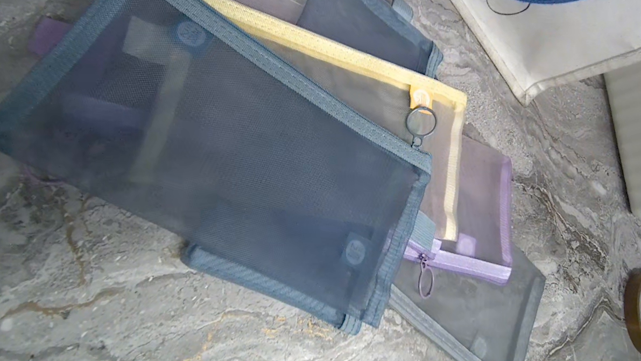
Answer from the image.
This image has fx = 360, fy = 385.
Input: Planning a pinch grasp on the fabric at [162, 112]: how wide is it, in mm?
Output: 112 mm.
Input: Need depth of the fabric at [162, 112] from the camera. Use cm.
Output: 20.3 cm.
